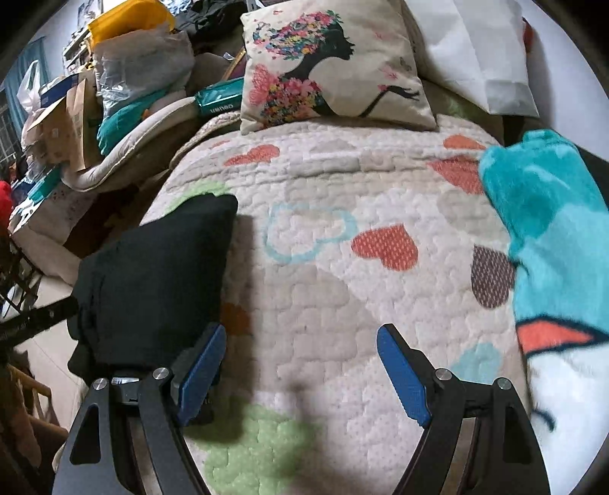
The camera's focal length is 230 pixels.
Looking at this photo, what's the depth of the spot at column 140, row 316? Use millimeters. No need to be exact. 128 millimetres.
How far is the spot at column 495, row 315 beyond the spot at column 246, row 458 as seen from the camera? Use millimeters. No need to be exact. 34 millimetres.
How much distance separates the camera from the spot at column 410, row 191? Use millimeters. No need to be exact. 250 millimetres.
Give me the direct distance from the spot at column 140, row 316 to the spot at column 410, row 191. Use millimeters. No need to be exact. 296 millimetres.
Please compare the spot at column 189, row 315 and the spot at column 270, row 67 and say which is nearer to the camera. The spot at column 189, row 315.
